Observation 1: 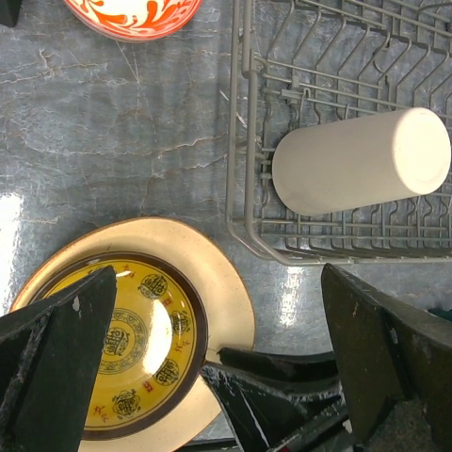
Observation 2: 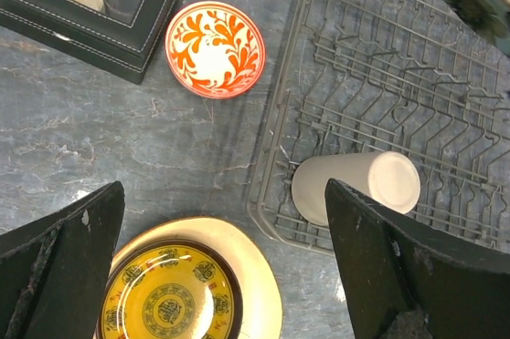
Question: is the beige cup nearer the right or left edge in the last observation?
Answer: right

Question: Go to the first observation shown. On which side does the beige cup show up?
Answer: right

